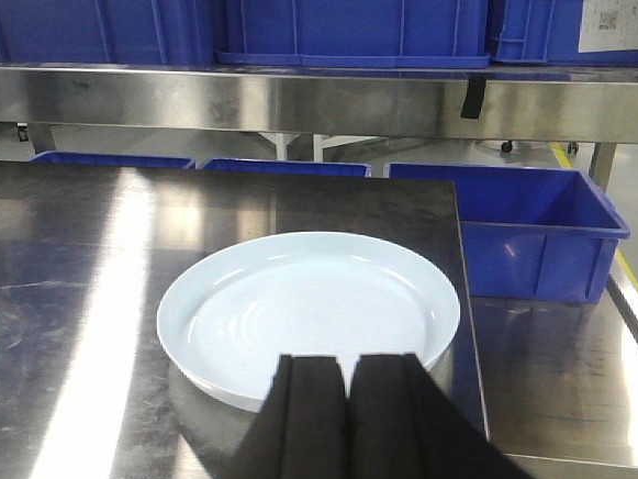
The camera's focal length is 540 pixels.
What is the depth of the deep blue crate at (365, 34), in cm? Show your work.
Real size ~ 33.3 cm
Edge pixels: (227, 34), (484, 34)
Apparent size = 484 - 227 = 257 px
Depth = focal length * real size / apparent size = 540 * 33.3 / 257 = 70.0 cm
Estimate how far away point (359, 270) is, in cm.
39.6
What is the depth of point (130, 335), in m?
0.34
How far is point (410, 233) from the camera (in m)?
0.46
